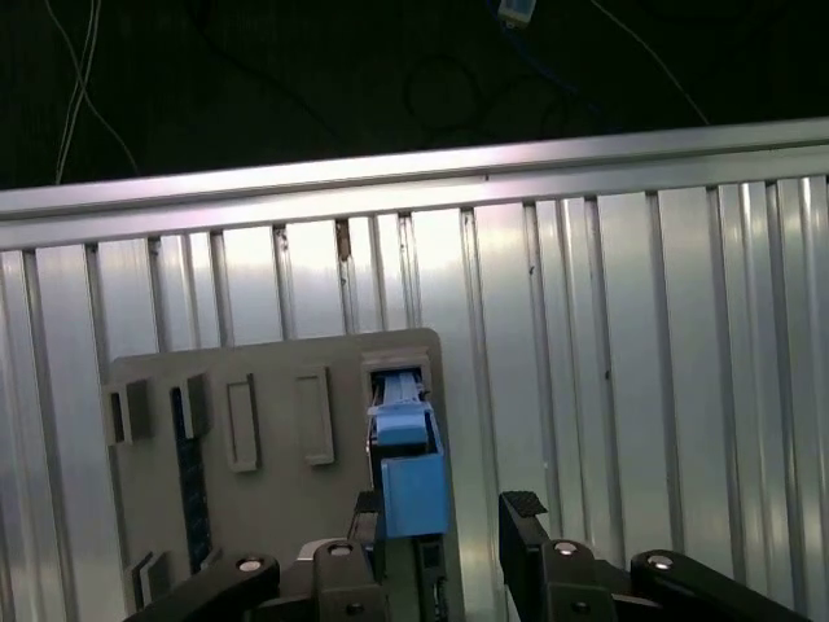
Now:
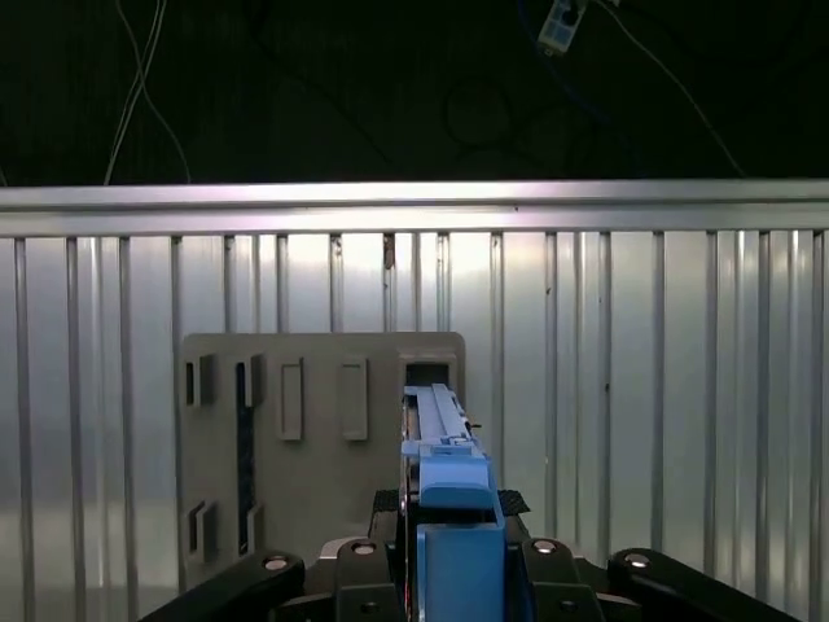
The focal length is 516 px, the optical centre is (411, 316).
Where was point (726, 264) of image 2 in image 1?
[730, 223]
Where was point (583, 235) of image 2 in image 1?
[566, 202]
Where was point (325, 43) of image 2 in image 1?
[275, 33]
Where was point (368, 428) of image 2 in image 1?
[334, 449]
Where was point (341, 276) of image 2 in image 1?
[290, 274]
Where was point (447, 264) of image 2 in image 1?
[412, 250]
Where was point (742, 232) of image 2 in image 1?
[746, 185]
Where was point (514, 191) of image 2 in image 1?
[482, 158]
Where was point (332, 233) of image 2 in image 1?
[275, 225]
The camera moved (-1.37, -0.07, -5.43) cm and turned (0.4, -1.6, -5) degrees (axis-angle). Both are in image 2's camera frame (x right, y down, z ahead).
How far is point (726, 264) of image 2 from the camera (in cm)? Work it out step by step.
Same point in image 1: (730, 223)
Lens distortion: small
Without the rotation = (730, 223) rotated by (-0.4, 1.6, 5) degrees = (757, 254)
Shift in x = 757 - 726 = 31 px
Pixels from centre = 757 - 411 = 346 px
Depth = (focal length * move right - pixels from centre * move ahead) / shift = (516 * (-1.37) - 346 * (-5.43)) / 31 = (-706.92 - (-1878.78)) / 31 = 1171.86 / 31 = 37.8 cm
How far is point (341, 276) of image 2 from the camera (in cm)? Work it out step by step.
Same point in image 1: (290, 274)
Lens distortion: small
Without the rotation = (290, 274) rotated by (-0.4, 1.6, 5) degrees = (309, 268)
Shift in x = 309 - 341 = -32 px
Pixels from centre = 309 - 411 = -102 px
Depth = (focal length * move right - pixels from centre * move ahead) / shift = (516 * (-1.37) - (-102) * (-5.43)) / (-32) = (-706.92 - 553.86) / (-32) = -1260.78 / (-32) = 39.4 cm
